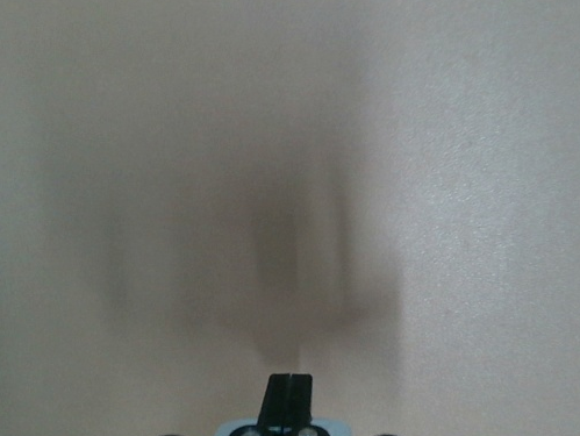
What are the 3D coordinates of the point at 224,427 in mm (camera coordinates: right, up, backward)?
(-22, -71, -151)

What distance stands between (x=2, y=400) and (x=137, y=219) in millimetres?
98

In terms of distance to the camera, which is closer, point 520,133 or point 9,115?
point 520,133

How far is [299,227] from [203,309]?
0.049m

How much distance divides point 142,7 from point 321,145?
7.9 cm

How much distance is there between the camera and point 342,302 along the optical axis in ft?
0.543

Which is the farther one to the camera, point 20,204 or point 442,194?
point 20,204

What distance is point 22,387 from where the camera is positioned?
187mm

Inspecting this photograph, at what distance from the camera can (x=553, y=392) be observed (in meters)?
0.158

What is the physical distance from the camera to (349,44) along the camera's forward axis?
15.4 centimetres

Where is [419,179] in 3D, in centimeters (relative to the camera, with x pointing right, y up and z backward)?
(4.5, 1.3, -15.6)

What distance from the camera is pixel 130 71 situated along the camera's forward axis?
0.166 m

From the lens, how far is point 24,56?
172 mm

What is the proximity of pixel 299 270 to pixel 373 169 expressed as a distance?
0.046m

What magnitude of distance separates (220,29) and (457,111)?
0.283 ft

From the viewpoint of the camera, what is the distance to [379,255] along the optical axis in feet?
0.528

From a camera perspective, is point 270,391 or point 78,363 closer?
point 270,391

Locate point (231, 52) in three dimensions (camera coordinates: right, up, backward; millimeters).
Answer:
(-20, 57, -160)

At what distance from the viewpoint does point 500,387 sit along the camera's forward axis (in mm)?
161

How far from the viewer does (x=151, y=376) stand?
0.179 meters

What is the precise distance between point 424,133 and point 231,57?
72 mm
